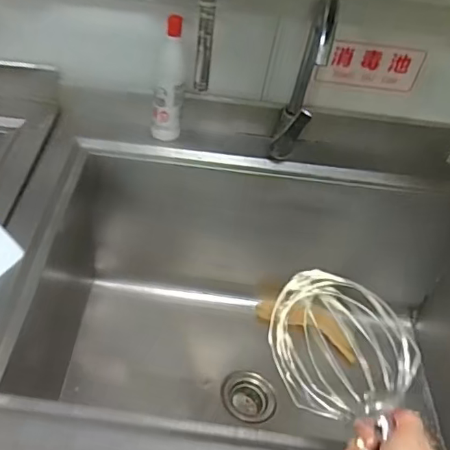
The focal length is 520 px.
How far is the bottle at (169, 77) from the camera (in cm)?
99.4
